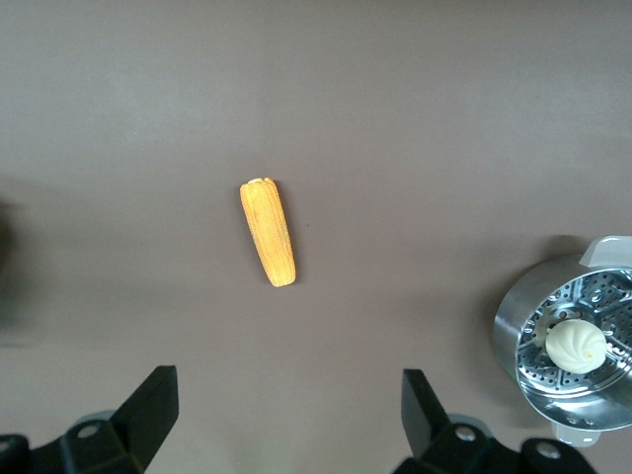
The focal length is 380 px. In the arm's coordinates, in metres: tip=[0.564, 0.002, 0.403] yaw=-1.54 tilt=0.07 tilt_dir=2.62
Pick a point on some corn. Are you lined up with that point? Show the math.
Corn: pixel (260, 193)
Spot straight below the gripper: (318, 229)
Offset right in the image ≈ -0.076 m
Offset up in the image ≈ 0.057 m
Image right, in the arm's axes = (cos(yaw), sin(yaw)) = (cos(-1.54), sin(-1.54)) = (0.031, -1.000)
Image up, in the arm's axes = (-sin(yaw), cos(yaw)) = (1.000, 0.031)
Move = offset right * image right + offset up * image up = -0.076 * (0.031, -1.000) + 0.057 * (1.000, 0.031) = (0.055, 0.078) m
Goal = tip + move = (0.564, 0.002) + (0.055, 0.078) = (0.619, 0.080) m
Length of the move = sqrt(0.055^2 + 0.078^2) = 0.095 m
Lined up (within 0.02 m)? 0.095 >= 0.02, so no
